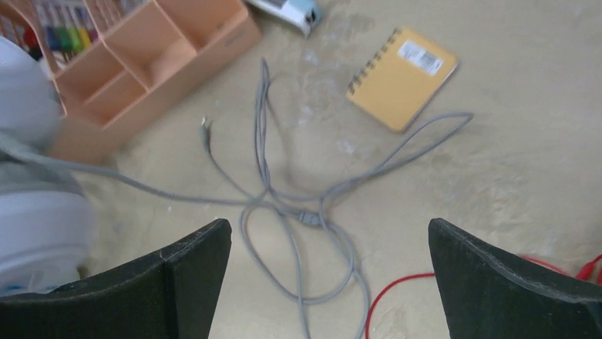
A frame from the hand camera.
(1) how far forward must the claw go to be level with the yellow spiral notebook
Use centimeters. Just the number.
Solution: 25.3
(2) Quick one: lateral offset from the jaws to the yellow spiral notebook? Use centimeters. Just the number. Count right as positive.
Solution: +8.0
